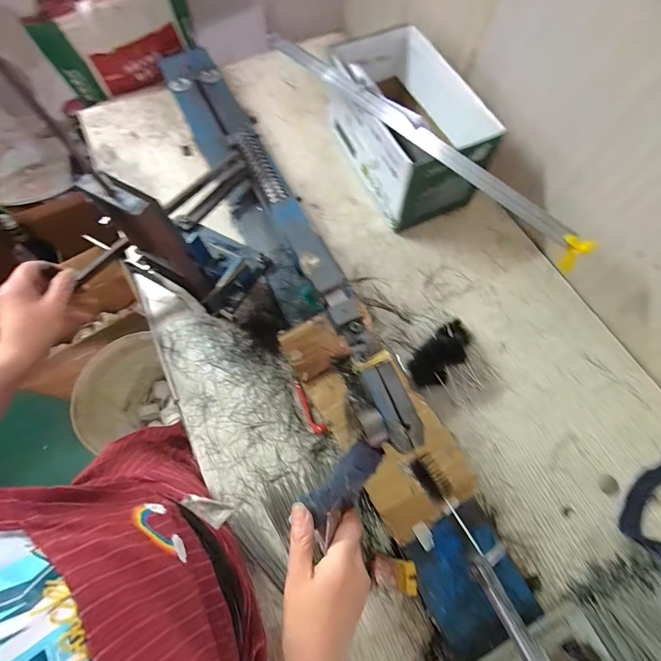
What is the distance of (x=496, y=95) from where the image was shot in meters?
0.54

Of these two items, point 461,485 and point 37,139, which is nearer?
point 461,485

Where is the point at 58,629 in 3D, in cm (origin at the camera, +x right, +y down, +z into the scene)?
(-15.1, 16.6, 19.2)

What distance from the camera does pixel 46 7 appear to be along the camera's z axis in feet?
2.27

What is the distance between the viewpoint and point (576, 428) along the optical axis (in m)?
0.46

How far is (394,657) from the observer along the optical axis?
14.65 inches

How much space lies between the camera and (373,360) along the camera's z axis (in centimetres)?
33.1

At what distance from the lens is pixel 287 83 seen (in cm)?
72.1

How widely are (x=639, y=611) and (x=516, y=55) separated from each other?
2.206ft

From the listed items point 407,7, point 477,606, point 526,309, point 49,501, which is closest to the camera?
point 49,501

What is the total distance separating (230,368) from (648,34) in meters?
0.60

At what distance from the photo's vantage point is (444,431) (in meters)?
0.41

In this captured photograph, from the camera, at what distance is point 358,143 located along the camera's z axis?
1.847 feet

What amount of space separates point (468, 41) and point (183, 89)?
1.685 ft

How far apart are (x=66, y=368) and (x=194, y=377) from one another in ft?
2.65

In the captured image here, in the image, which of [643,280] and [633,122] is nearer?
[633,122]

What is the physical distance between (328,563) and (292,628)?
0.05 metres

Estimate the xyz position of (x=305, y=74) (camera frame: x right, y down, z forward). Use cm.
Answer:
(-5.1, -53.1, 71.9)

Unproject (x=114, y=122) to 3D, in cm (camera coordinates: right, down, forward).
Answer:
(-43.2, -41.6, 69.2)

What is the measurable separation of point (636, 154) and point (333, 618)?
0.57 meters

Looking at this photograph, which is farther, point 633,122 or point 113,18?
point 113,18

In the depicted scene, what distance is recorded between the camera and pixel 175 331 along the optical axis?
1.700 feet

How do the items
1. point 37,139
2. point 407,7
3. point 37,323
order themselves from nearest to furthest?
point 37,323
point 407,7
point 37,139
